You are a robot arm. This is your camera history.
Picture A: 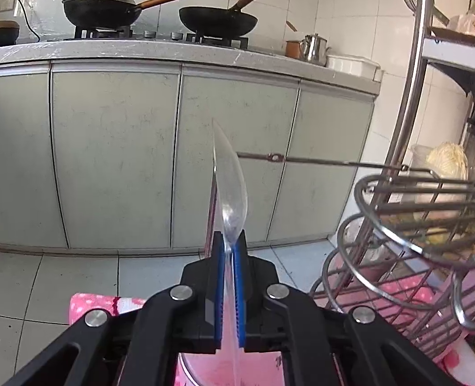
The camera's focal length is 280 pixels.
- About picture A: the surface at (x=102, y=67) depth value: 64.4 cm.
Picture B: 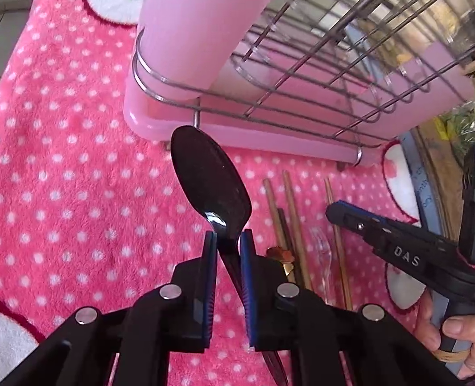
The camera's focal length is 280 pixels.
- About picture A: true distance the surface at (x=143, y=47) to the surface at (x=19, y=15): 91.3 cm.
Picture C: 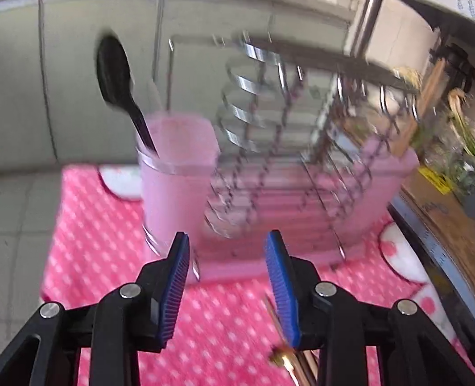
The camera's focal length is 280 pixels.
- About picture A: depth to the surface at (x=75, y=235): 87.0 cm.
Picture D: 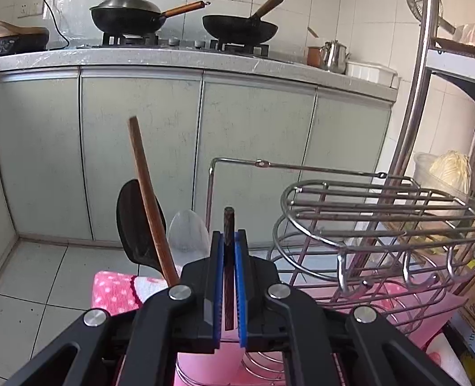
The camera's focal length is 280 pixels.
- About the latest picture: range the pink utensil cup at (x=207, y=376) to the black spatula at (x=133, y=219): 15.2 cm.
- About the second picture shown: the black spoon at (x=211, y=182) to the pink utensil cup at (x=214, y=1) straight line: 8.7 cm.
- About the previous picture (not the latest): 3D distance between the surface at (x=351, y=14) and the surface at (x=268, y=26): 40.0 cm.
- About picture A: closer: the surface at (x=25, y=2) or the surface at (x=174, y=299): The surface at (x=174, y=299).
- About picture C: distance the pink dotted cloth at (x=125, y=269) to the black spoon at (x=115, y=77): 20.7 cm.
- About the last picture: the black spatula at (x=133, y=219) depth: 13.3 cm.
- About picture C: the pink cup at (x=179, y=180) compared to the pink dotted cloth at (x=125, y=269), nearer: The pink cup.
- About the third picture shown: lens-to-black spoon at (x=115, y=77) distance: 14.6 cm.
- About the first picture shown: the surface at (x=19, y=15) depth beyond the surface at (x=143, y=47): 14.3 cm.
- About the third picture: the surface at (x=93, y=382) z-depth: 4.3 cm.
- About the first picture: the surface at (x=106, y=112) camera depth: 70.9 cm.
